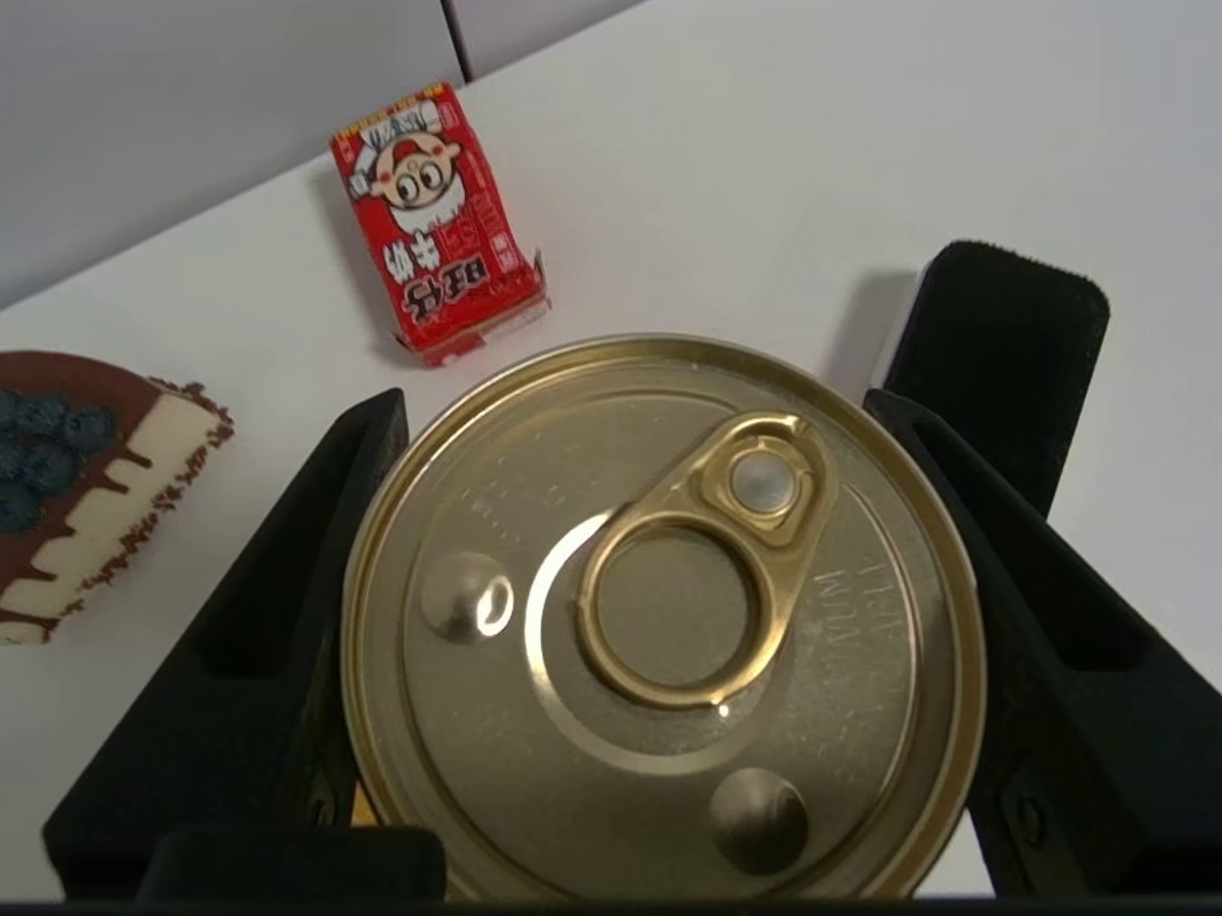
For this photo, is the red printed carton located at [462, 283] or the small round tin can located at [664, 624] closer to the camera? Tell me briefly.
It's the small round tin can.
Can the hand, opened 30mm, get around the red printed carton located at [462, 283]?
nope
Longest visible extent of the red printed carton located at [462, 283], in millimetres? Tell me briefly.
Looks like 93mm.
